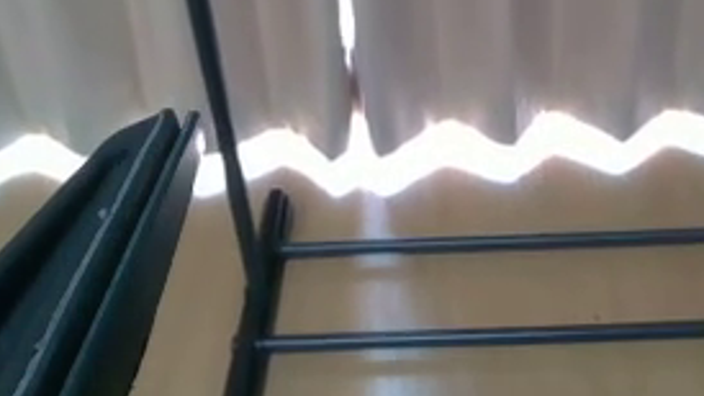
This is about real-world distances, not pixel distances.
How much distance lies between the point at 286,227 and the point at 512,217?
0.31 metres

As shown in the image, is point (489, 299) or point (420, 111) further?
point (420, 111)

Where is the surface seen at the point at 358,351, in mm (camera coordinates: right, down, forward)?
(8, 174, 986)

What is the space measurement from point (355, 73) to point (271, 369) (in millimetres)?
414

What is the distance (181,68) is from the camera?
1163 millimetres

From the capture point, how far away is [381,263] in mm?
1094

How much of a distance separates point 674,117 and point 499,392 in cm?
52.1

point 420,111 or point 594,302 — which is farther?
point 420,111

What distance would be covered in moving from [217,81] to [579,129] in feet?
1.92

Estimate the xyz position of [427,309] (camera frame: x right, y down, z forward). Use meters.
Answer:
(0.092, 0.132, 1.025)

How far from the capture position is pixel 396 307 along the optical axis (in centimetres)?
103.5

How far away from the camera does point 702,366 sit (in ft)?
2.97

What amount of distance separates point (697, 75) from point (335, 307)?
59.6cm

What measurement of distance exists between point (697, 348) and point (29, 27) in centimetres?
95.1

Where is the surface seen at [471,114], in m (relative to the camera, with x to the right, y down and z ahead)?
(0.171, -0.124, 1.197)

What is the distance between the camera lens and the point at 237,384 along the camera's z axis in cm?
93.6

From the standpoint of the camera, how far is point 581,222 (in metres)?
1.11

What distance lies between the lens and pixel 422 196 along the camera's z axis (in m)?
1.19

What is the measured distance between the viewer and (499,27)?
1.08 metres

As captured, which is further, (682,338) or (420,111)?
(420,111)

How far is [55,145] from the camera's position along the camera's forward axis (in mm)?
1304
